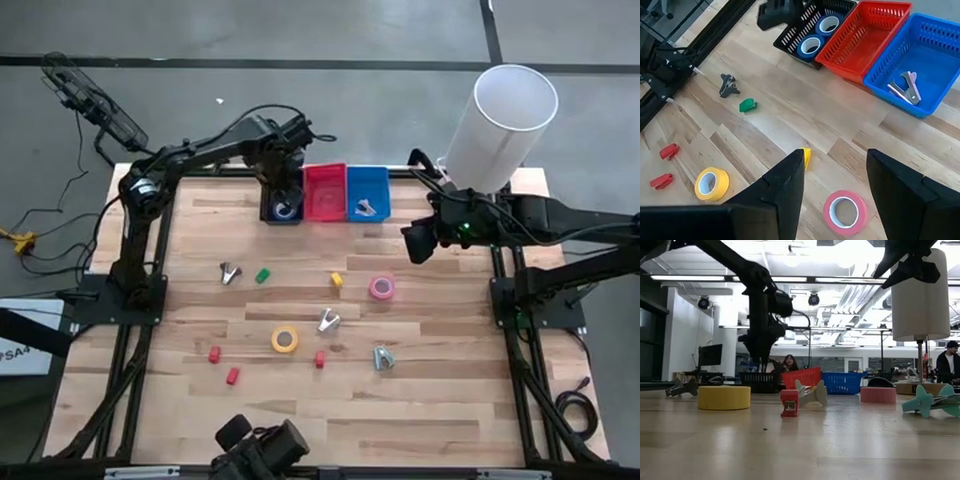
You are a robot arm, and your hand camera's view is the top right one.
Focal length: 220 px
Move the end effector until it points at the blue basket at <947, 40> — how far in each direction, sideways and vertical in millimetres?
198 millimeters to the right, 55 millimeters up
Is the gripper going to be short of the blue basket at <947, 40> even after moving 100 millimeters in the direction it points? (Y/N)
Y
